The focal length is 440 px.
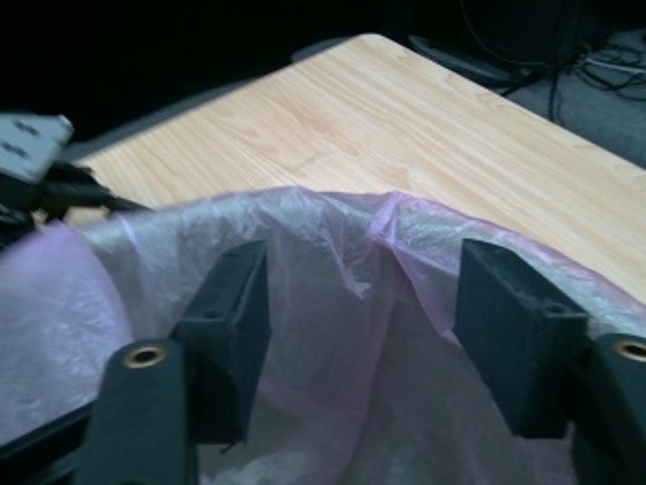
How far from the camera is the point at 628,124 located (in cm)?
145.8

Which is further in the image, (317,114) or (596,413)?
(317,114)

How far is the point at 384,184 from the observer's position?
41.1 centimetres

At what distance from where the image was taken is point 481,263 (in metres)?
0.090

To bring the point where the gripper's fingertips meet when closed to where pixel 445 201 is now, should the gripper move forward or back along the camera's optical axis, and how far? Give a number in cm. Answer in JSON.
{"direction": "forward", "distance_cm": 27.9}

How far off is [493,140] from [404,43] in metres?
1.291

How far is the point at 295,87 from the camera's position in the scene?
520 millimetres

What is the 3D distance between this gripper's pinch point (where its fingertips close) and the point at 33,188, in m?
0.267

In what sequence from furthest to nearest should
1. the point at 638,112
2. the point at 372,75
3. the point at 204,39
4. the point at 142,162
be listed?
the point at 638,112 → the point at 204,39 → the point at 372,75 → the point at 142,162

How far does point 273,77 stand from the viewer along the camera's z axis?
21.16 inches

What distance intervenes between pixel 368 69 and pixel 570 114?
1.279 meters

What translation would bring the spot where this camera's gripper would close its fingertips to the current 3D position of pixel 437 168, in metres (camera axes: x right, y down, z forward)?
(0.100, -0.077, 0.309)

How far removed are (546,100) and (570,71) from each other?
0.764 ft

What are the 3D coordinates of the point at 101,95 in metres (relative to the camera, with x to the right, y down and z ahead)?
(-0.594, -0.394, 1.181)

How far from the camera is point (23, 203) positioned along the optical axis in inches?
11.22

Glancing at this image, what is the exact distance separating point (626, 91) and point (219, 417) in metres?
1.956

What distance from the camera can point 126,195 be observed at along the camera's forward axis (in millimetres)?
419

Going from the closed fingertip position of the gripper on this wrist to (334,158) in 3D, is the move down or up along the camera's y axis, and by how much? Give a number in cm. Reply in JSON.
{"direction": "up", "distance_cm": 9.0}

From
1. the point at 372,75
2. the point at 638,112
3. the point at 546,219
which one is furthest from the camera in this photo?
the point at 638,112

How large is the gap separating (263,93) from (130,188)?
192mm

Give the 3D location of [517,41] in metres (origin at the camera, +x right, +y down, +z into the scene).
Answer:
(0.654, -0.675, 1.456)

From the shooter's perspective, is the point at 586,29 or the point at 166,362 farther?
the point at 586,29

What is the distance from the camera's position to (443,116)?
1.552ft

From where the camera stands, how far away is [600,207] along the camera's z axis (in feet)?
1.246

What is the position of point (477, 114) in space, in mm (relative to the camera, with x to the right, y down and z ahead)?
(167, -139, 472)

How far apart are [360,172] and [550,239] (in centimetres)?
17.7

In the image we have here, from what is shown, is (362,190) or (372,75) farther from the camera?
(372,75)
